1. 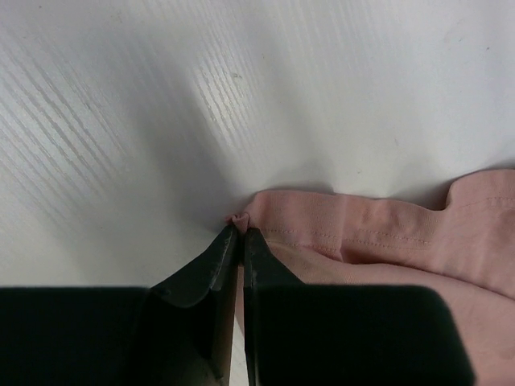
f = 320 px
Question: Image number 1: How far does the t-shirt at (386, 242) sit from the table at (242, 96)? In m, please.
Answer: 0.110

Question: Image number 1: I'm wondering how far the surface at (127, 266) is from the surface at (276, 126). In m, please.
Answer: 0.093

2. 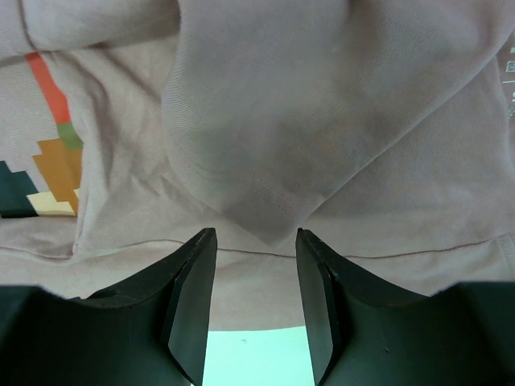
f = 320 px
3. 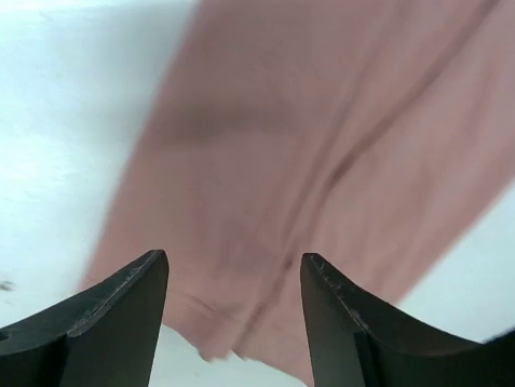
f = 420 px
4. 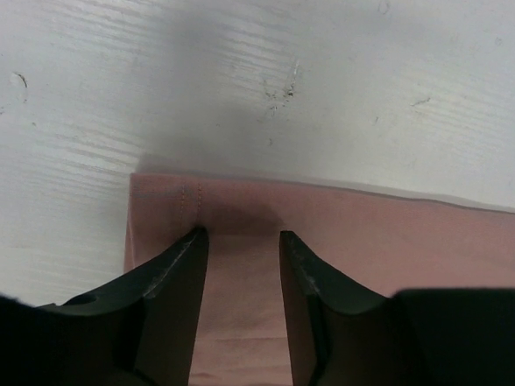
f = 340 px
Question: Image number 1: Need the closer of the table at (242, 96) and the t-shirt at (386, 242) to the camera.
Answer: table

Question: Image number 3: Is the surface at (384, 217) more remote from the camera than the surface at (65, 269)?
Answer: yes

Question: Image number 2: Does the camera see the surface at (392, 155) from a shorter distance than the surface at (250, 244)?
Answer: yes

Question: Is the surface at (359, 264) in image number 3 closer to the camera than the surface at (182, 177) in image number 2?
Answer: no

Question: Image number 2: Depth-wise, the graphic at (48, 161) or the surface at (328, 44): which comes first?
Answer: surface at (328, 44)

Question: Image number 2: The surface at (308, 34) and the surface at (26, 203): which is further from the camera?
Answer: surface at (26, 203)

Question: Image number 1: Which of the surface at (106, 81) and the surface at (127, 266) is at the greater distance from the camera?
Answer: surface at (127, 266)

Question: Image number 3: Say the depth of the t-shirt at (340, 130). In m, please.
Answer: 0.254

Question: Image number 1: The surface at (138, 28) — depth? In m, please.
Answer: 0.110

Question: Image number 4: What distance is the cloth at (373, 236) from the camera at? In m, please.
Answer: 0.169

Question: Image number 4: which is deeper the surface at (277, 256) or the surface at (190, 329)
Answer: surface at (277, 256)

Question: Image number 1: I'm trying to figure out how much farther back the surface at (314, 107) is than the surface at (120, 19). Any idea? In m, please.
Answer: 0.031

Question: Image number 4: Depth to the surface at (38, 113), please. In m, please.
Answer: 0.123

